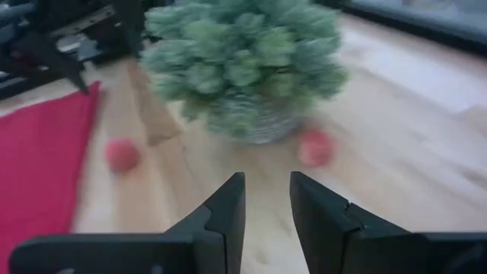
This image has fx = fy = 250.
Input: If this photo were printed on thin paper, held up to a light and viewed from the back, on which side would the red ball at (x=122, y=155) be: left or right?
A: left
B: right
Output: B
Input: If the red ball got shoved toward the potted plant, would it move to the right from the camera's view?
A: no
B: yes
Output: B
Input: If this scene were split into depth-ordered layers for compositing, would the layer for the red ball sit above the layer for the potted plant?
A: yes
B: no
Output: B
